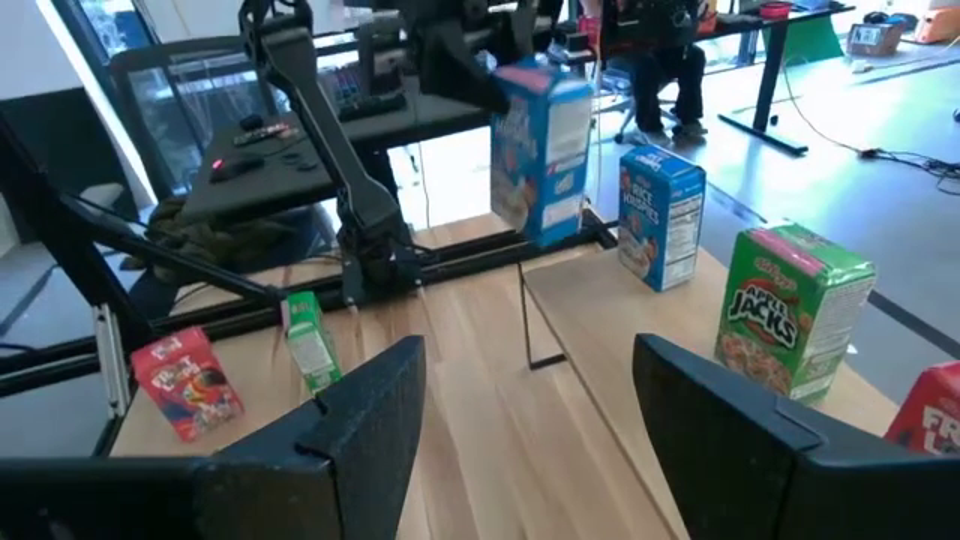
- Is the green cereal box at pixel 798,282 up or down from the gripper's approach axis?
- down
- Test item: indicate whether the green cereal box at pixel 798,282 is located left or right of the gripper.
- right
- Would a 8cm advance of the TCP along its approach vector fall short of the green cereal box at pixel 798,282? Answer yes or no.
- yes
